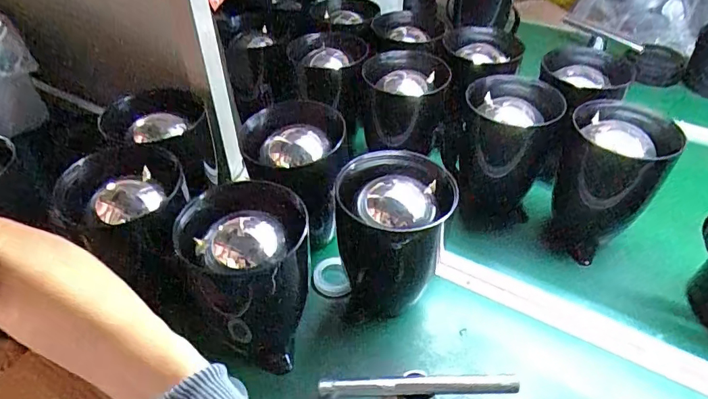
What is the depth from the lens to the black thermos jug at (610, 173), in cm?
65.4
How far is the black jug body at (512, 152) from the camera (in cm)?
71.3
